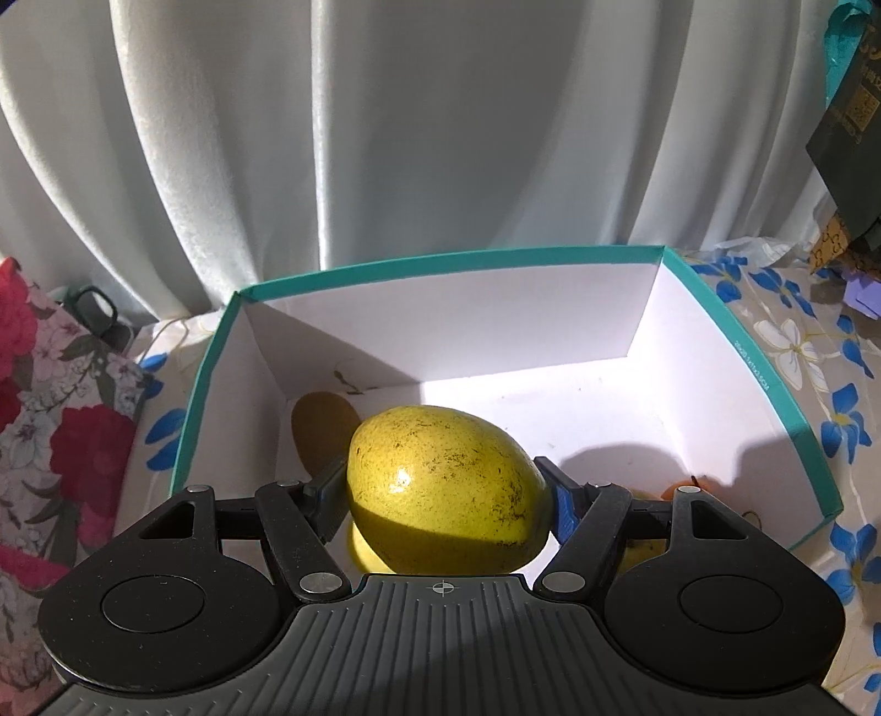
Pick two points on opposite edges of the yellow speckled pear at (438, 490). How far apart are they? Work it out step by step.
Physical size ~ 5.8 cm
Opposite edges: (347, 490), (550, 490)
Size in the image = 550 - 347 = 203 px
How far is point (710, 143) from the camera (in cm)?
32.5
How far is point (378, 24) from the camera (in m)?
0.212
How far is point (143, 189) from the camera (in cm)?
28.3
